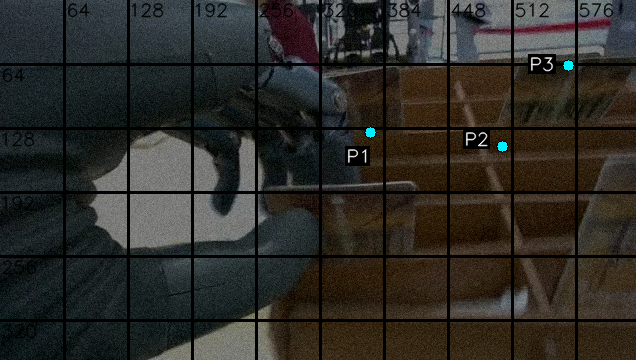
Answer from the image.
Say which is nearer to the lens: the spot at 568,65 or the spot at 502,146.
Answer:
the spot at 568,65
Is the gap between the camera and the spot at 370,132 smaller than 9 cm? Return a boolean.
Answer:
false
